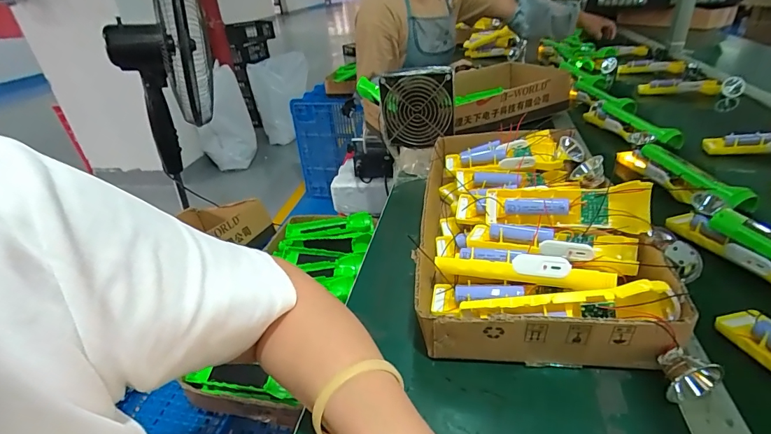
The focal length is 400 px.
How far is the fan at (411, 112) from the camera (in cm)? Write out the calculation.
Edge pixels: (416, 68), (416, 148)
Actual size ~ 13.6 cm
Size in the image = 148 - 68 = 80 px
Distance = focal length * actual size / size in the image = 400 * 13.6 / 80 = 68.0 cm
